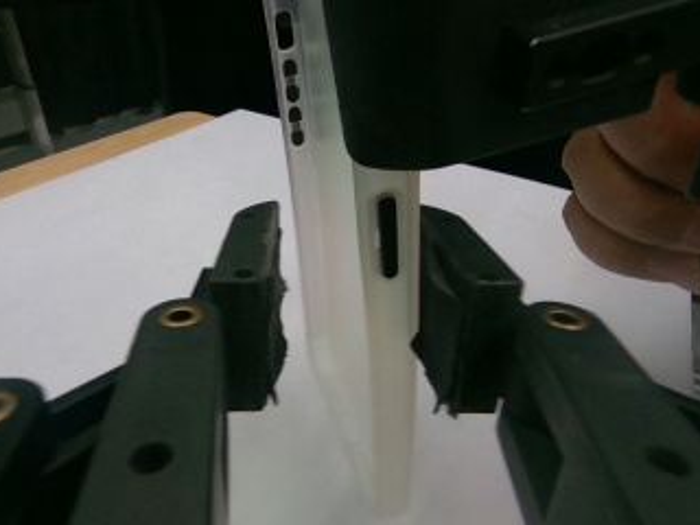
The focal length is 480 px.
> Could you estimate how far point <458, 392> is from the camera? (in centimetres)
9.0 centimeters
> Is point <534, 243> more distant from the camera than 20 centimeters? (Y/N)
Y
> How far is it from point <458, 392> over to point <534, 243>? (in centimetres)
32.7 centimeters
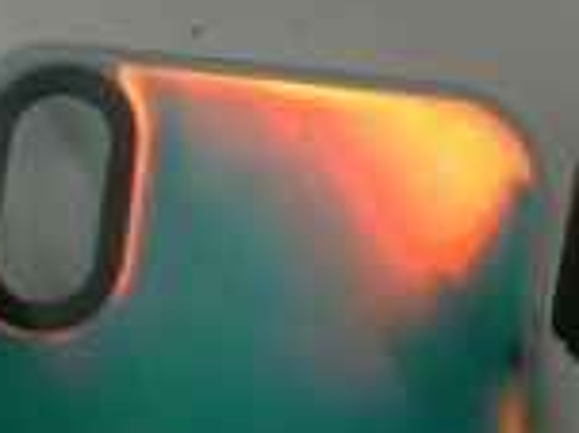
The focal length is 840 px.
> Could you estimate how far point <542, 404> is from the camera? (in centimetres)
12.3 centimeters
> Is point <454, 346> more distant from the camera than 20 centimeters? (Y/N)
N
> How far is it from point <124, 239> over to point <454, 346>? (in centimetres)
3.7 centimeters
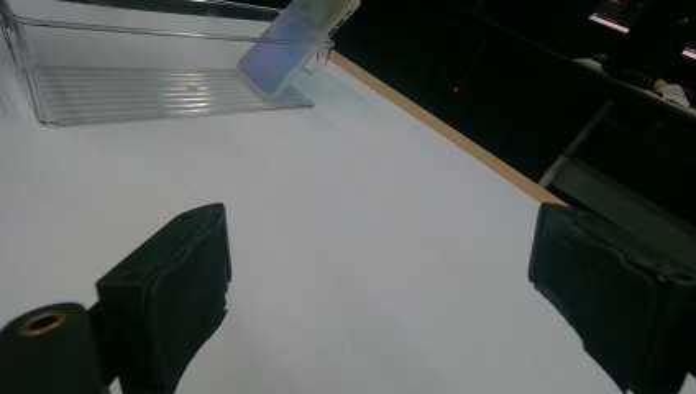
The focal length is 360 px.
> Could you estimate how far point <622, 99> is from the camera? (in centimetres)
93.1 centimeters
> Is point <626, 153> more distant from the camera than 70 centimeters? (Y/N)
Y
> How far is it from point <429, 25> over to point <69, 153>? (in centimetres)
156.2 centimeters
